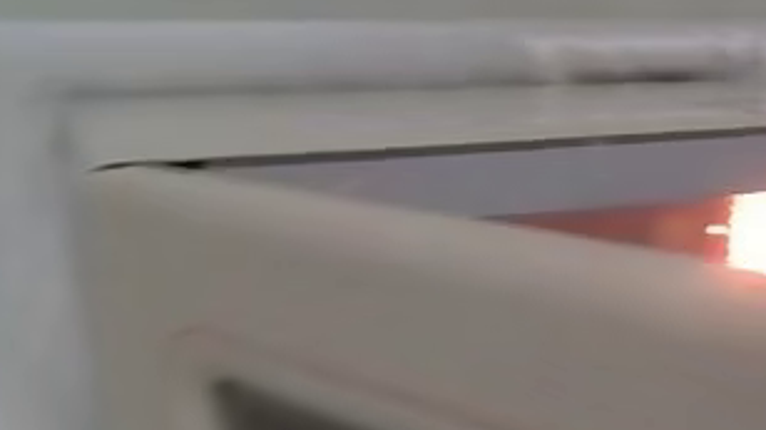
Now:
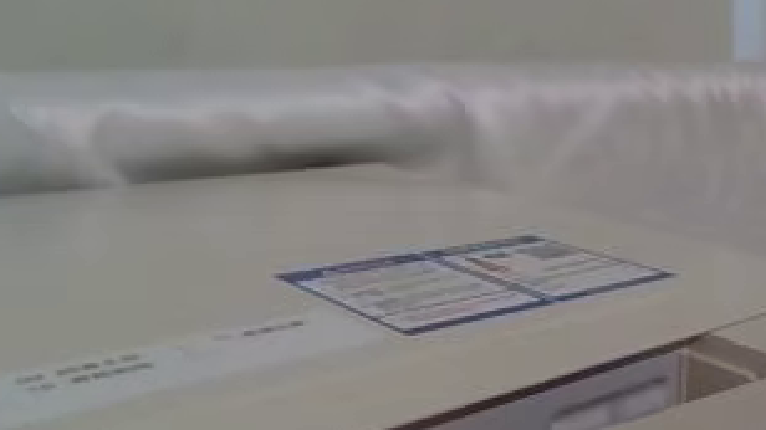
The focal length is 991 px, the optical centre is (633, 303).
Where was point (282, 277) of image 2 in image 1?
[681, 105]
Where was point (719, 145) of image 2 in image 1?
out of view
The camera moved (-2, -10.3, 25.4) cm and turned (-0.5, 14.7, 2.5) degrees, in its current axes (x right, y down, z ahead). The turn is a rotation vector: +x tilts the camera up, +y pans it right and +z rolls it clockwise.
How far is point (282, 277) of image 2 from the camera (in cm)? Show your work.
Same point in image 1: (681, 105)
Lens distortion: small
Corrected for the turn = (681, 105) rotated by (0.5, -14.7, -2.5) degrees = (414, 95)
Shift in y = 95 - 277 = -182 px
Pixels from centre = 95 - 303 = -208 px
Depth = (focal length * move down - pixels from centre * move ahead) / shift = (991 * (-10.3) - (-208) * 25.4) / (-182) = (-10207.3 - (-5283.2)) / (-182) = -4924.1 / (-182) = 27.1 cm
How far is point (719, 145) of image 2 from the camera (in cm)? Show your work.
Same point in image 1: out of view, so can't triangulate
Depth by eye ~ 66.5 cm
